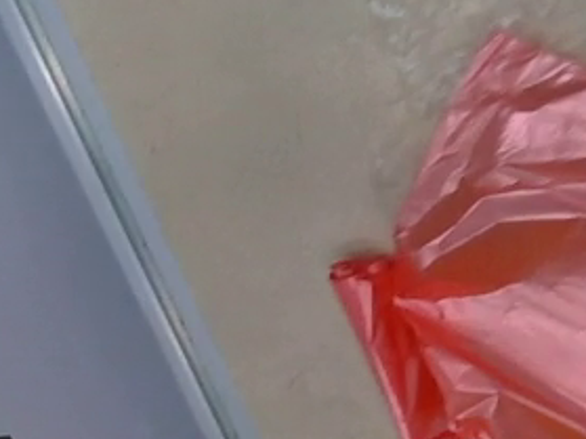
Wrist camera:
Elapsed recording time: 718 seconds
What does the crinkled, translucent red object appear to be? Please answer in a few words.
A red plastic bag
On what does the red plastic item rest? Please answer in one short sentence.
The red plastic item rests on a beige surface.
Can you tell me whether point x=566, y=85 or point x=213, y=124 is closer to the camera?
Point x=566, y=85.
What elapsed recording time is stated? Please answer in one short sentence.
The stated elapsed recording time is 718 seconds.
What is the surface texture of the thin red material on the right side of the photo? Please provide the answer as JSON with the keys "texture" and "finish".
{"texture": "wrinkled", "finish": "shiny"}
